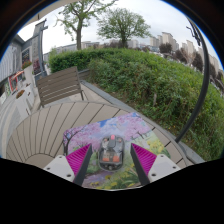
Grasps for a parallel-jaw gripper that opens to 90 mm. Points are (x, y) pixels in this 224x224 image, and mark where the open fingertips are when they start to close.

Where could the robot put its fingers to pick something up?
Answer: [[93, 151], [128, 154]]

